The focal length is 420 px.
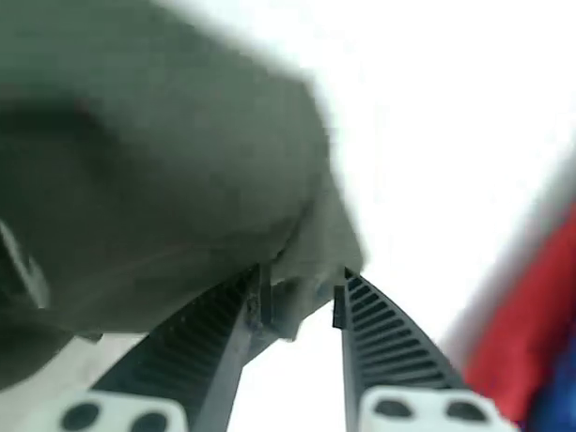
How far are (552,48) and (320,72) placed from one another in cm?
7.7

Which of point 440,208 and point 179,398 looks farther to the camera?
point 440,208

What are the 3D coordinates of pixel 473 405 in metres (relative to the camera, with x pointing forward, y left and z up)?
(0.073, -0.032, -0.033)

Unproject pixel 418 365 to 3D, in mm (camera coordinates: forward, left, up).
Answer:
(86, -27, -30)

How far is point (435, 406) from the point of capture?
7.3 centimetres

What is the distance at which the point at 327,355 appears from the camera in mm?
165

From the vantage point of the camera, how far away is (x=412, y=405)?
0.241 feet

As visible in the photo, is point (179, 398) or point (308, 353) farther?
point (308, 353)

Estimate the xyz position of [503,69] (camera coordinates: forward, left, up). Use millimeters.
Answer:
(142, -72, 49)

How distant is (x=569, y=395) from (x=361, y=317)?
0.078 metres

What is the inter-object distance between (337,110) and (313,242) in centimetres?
4.7

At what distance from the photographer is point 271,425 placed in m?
0.171

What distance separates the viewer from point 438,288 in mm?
160

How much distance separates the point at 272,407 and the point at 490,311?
0.093 m

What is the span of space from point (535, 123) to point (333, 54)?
0.243ft

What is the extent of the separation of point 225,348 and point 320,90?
0.300 feet

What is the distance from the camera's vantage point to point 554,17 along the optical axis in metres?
0.138

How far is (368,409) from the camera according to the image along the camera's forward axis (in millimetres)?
73

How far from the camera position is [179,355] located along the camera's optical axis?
9.1 centimetres

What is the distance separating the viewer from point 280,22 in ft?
0.459
